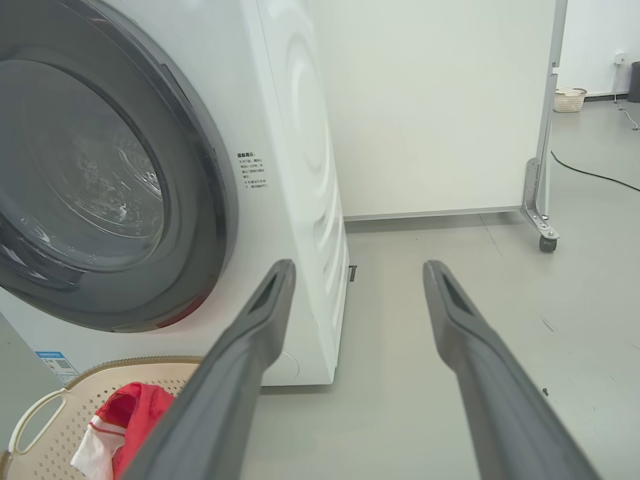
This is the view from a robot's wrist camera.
Weighing the point at (x=473, y=248) against the point at (x=151, y=171) for camera distance, the nearer is the point at (x=151, y=171).
The distance from the camera to the point at (x=503, y=233) minus the distance to the point at (x=230, y=174) comes out to 57.9 centimeters.
Looking through the camera, the point at (x=298, y=184) is about 46.9 centimeters away.
The point at (x=275, y=242) lies at roughly 45.0 centimeters from the camera.
Straight-line distance, the point at (x=173, y=203) to the point at (x=275, y=242): 13.1 centimeters.
